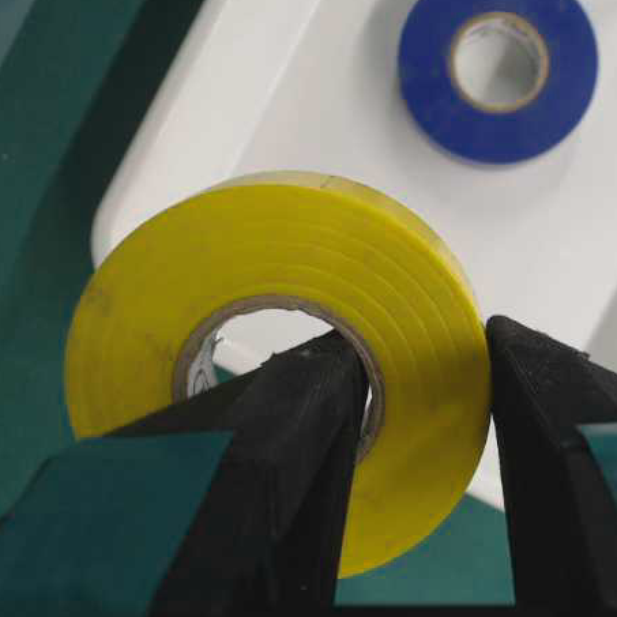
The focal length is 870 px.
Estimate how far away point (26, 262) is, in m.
0.342
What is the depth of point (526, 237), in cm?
34.7
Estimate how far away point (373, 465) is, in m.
0.131
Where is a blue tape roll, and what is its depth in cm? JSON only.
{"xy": [491, 136], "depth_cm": 32.5}
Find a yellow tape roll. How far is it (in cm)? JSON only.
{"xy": [322, 243], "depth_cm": 11.9}
